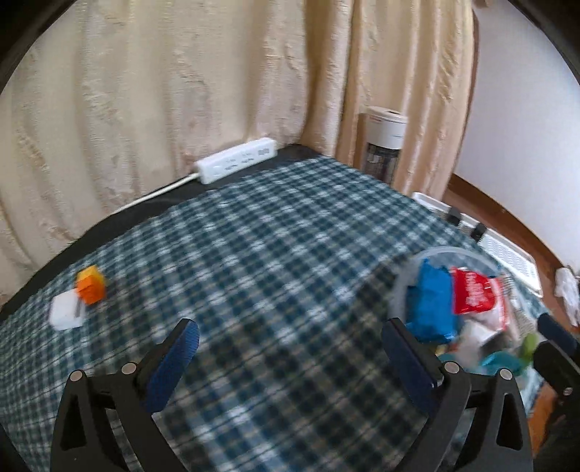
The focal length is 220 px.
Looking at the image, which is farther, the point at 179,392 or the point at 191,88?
the point at 191,88

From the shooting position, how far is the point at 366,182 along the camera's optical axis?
0.396 m

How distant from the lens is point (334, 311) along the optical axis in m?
0.217

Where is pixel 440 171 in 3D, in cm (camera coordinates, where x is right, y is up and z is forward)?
(83.8, 47.0, 99.1)

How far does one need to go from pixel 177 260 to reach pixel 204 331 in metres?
0.113

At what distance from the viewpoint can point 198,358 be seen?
0.181 metres

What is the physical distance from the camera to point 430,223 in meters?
0.314

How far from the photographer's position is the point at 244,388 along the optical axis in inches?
6.50

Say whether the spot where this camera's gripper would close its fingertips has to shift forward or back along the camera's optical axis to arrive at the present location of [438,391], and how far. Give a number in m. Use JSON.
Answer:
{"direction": "back", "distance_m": 0.075}

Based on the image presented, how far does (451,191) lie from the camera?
6.317 feet

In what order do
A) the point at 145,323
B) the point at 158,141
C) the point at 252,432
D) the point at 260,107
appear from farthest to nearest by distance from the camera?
the point at 260,107 > the point at 158,141 > the point at 145,323 > the point at 252,432

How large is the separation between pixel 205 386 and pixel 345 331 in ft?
0.461

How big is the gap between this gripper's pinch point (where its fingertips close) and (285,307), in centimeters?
9.2

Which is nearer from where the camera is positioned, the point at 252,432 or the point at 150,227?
the point at 252,432

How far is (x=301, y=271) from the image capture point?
252mm

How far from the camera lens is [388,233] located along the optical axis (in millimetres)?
296

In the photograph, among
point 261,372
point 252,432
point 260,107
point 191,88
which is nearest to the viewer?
point 252,432

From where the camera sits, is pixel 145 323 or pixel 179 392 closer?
pixel 179 392

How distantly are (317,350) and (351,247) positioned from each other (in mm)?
138

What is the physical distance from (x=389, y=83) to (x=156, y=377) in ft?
2.480

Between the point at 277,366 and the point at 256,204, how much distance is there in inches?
9.71

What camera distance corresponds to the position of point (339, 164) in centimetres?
45.0

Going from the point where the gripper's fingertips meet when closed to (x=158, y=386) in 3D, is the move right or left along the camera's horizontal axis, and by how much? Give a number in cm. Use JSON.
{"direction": "left", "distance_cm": 5.0}

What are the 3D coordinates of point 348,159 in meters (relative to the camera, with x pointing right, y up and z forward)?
(0.158, 0.265, 0.569)

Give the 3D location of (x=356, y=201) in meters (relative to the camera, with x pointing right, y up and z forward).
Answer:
(0.107, 0.088, 0.350)

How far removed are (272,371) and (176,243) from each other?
0.218 m

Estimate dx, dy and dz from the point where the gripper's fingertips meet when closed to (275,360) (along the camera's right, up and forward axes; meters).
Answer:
(-0.014, -0.059, 0.053)
